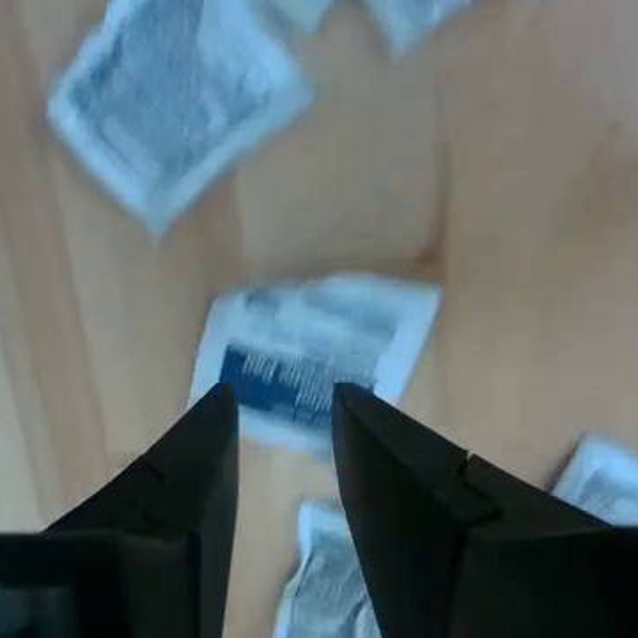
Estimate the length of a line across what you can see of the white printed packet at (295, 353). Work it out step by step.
Physical size ≈ 5.0 cm
Opposite edges: (203, 335), (409, 376)
Apparent size = √((409 - 203)² + (376 - 335)²) = 210 px
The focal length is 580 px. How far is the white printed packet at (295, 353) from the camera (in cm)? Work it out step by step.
Distance from the camera = focal length · physical size / apparent size = 580 · 5.0 / 210 = 13.8 cm
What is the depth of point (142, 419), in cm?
15.4
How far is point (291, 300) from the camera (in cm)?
13.0
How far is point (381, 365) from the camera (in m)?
0.13
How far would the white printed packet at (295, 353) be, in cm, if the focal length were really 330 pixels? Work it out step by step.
Distance from the camera = focal length · physical size / apparent size = 330 · 5.0 / 210 = 7.9 cm
